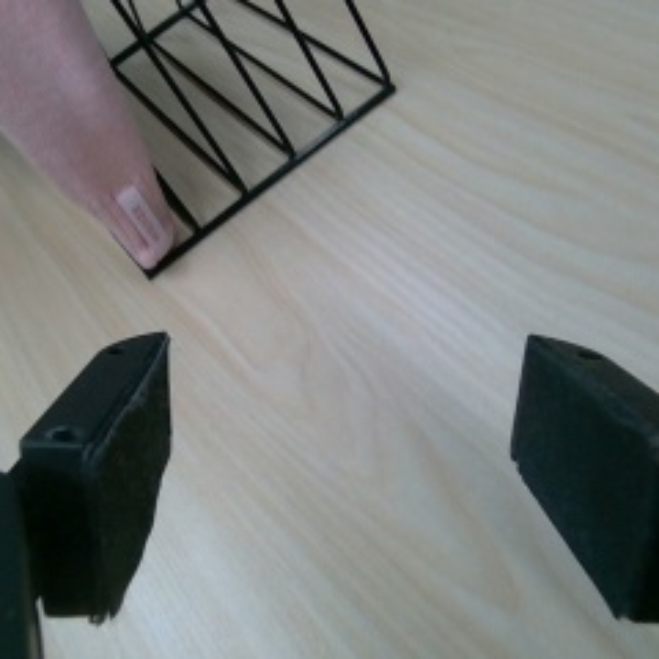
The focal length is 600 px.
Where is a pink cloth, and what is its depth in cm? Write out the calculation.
Position in the image: (12, 48)
Edge pixels: (4, 130), (92, 32)
Apparent size = sqrt((92 - 4)^2 + (130 - 32)^2) = 132 px
Real size: about 5.1 cm
Depth = focal length * real size / apparent size = 600 * 5.1 / 132 = 23.2 cm
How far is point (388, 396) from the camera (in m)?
0.225
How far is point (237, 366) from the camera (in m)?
0.254
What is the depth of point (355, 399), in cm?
22.9
